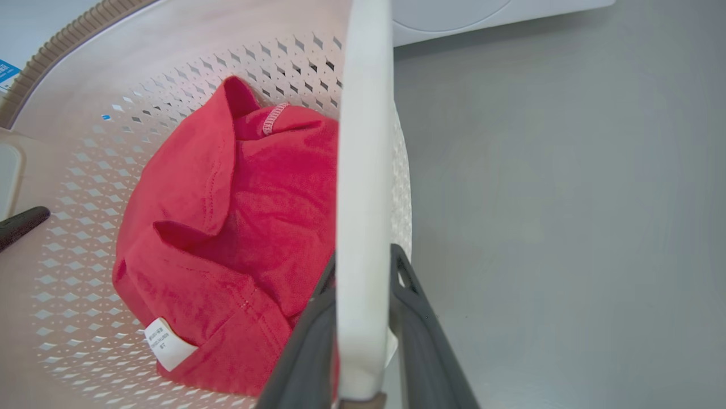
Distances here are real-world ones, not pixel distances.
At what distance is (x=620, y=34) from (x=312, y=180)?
11.44 inches

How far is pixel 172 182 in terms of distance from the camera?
180 mm

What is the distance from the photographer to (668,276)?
181mm

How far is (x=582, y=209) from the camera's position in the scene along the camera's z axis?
0.211 meters

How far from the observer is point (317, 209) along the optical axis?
17.8 centimetres

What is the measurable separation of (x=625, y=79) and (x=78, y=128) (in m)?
0.434

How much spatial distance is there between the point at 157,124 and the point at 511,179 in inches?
11.47

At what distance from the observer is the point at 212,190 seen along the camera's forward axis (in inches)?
6.81

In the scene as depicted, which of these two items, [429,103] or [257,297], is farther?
[429,103]

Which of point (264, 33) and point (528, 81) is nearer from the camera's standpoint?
point (264, 33)

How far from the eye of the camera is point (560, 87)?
0.757 feet

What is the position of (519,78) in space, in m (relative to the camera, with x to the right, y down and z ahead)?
(0.137, -0.129, 0.240)

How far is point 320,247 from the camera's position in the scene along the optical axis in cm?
17.6

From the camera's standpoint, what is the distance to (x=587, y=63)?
228 millimetres

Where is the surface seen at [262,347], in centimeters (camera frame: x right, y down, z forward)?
(-6.4, 7.8, 17.8)

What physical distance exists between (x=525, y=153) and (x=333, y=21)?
17.9 cm

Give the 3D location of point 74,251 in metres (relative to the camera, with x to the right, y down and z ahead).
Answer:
(-0.226, 0.020, 0.209)

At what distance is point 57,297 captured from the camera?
197 mm

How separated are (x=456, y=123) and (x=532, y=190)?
8.5 centimetres

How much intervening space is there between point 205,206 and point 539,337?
0.248 m
